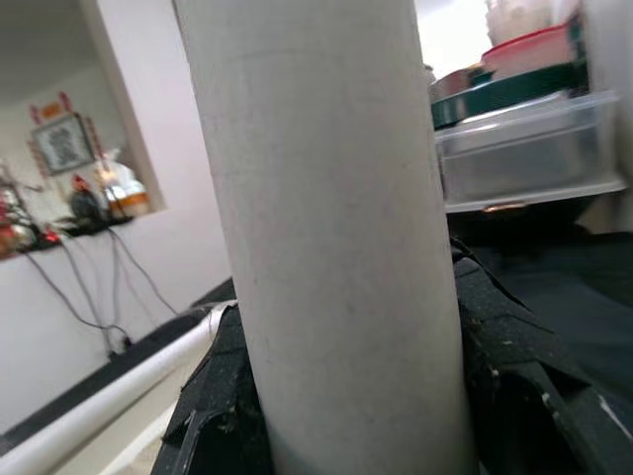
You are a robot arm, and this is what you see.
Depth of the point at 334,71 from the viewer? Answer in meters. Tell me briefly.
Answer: The point at 334,71 appears at a camera distance of 0.054 m.
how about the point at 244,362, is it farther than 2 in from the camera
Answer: Yep
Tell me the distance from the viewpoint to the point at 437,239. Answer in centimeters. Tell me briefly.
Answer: Seen from the camera, the point at 437,239 lies at a depth of 6.2 cm.
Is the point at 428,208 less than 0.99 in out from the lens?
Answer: Nope
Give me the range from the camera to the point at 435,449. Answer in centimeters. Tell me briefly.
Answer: The depth of the point at 435,449 is 6.1 cm.
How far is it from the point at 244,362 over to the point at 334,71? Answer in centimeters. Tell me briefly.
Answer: From the point at 244,362 to the point at 334,71 it is 4.8 cm.
